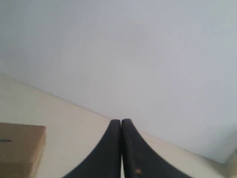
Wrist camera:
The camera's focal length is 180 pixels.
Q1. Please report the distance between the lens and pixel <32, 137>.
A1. Maybe 0.501m.

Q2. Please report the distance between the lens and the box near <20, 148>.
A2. Maybe 0.460m.

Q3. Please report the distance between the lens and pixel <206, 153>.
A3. Maybe 0.707m.

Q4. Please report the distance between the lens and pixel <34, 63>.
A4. Maybe 0.837m.

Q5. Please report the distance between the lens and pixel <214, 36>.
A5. Maybe 0.543m.

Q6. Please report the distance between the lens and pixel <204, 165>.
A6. Maybe 0.684m.

